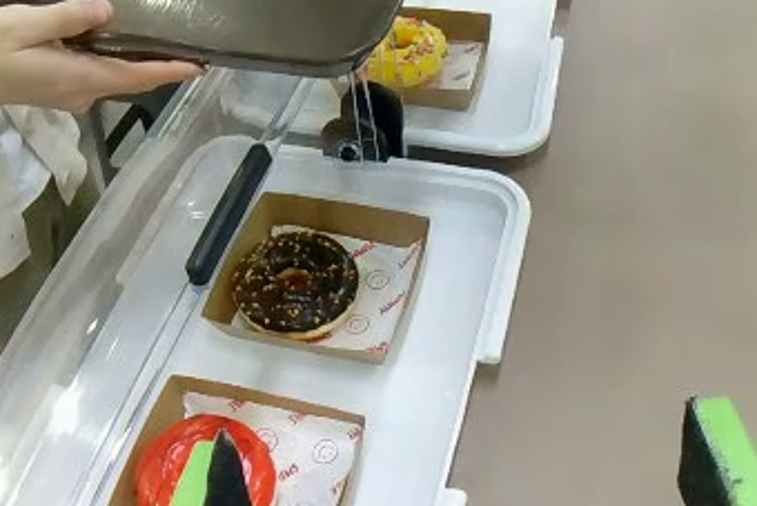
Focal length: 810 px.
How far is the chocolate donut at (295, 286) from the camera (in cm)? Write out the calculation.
Real span ≈ 9.3 cm
Opposite edges: (232, 286), (357, 286)
Span in pixels = 357 - 232 = 125 px
Distance = focal length · real span / span in pixels = 810 · 9.3 / 125 = 60.3 cm
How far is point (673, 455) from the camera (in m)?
0.505
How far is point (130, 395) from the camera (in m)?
0.368
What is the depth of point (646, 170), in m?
0.693
